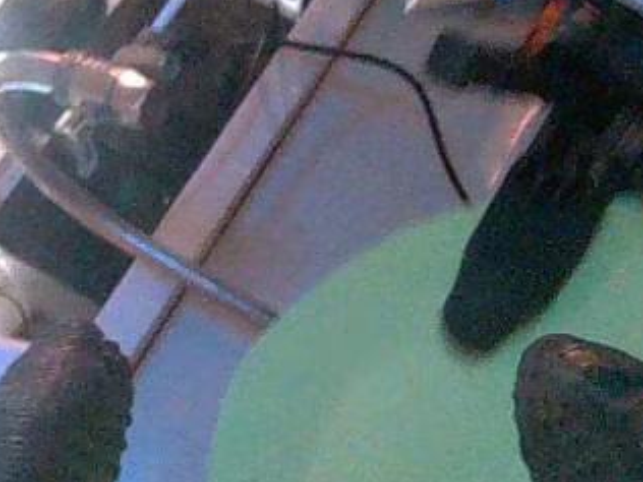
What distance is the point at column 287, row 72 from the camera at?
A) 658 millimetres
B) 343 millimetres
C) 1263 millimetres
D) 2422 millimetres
A
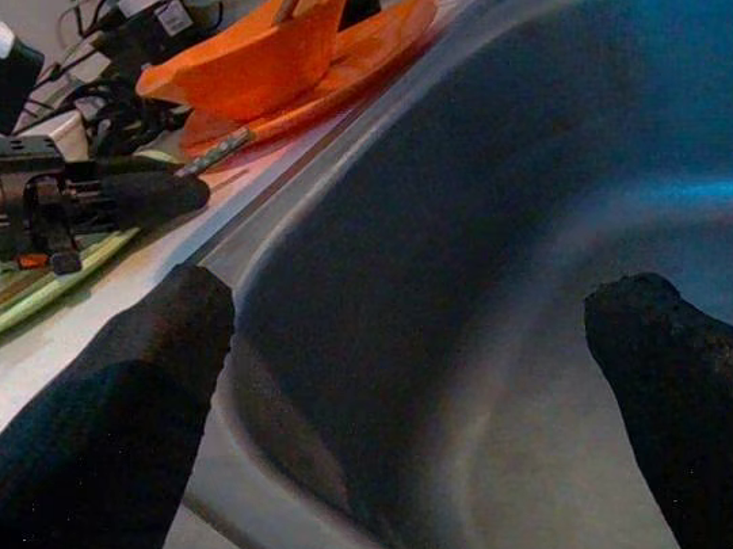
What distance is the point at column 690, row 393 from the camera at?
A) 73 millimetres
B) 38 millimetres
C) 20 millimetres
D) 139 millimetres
A
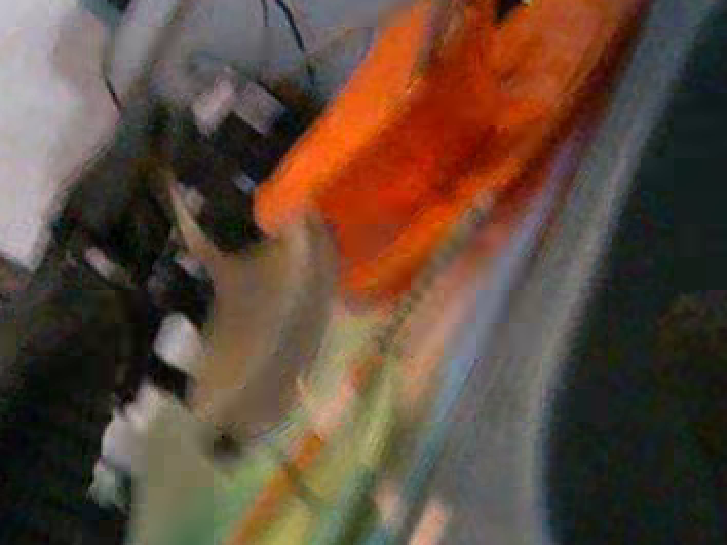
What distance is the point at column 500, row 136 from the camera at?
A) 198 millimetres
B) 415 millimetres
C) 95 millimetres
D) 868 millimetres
B
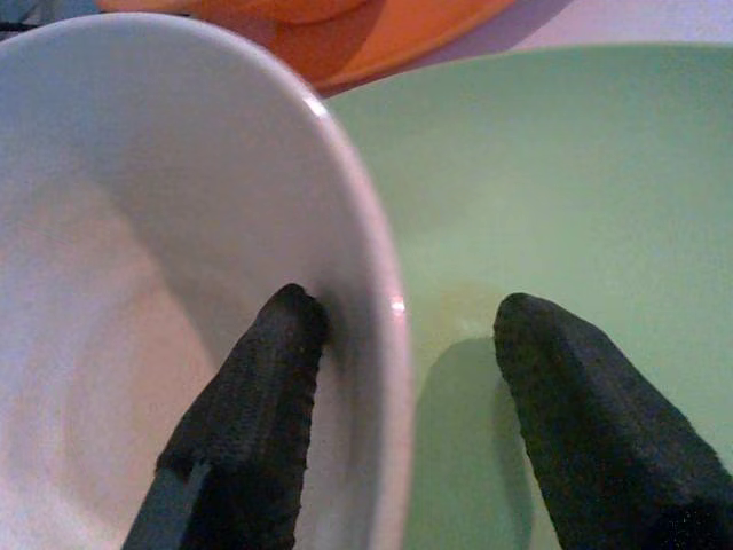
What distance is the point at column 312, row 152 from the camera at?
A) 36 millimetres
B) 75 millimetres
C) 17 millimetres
B
